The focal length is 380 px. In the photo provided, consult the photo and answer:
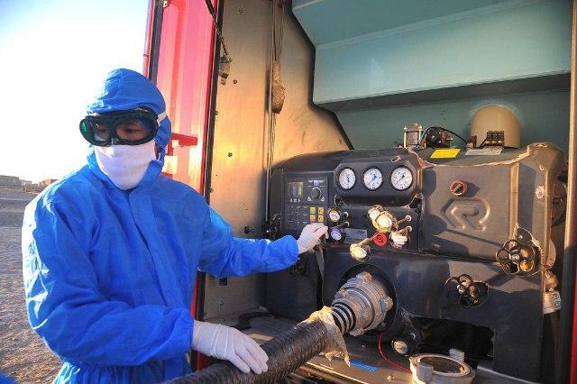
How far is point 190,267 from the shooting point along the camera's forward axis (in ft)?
3.99

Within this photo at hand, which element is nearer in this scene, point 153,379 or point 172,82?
point 153,379

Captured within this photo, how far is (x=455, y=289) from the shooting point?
1255mm

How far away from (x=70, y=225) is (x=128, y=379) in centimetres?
43

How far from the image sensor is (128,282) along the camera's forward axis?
997 millimetres

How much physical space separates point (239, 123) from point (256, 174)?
27cm

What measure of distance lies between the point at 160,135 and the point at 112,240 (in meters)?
0.36

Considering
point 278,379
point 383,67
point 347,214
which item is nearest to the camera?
point 278,379

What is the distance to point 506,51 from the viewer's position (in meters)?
1.62

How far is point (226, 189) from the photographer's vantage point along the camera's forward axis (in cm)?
183

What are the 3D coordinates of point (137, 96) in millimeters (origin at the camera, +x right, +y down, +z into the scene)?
(-420, -267, 1055)

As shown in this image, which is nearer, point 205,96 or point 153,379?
point 153,379

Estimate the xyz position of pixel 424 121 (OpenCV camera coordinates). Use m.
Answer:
(0.75, -0.39, 2.10)

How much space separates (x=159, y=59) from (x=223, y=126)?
467mm

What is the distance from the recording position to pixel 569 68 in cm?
146

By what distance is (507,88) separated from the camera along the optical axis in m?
1.74

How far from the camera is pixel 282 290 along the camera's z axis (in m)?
1.84

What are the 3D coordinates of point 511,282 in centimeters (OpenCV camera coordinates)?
(70, 28, 119)

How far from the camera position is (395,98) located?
2.02 metres

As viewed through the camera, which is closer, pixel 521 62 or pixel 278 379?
pixel 278 379

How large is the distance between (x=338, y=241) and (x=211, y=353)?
0.75m

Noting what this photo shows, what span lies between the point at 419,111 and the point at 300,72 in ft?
2.34

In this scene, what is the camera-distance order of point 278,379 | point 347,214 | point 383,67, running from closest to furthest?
point 278,379 → point 347,214 → point 383,67
